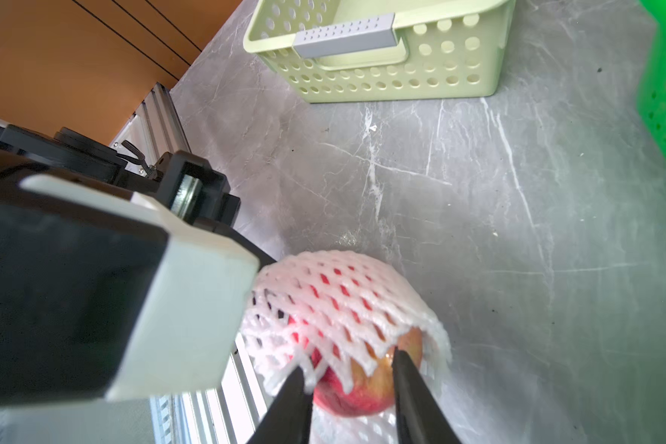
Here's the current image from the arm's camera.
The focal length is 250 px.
- in-plane offset from the gripper axis to the pale-green holed bin near (445, 58): 6.1 cm right, then 10.3 cm up
- the pale-green holed bin near (445, 58) depth: 17.3 cm
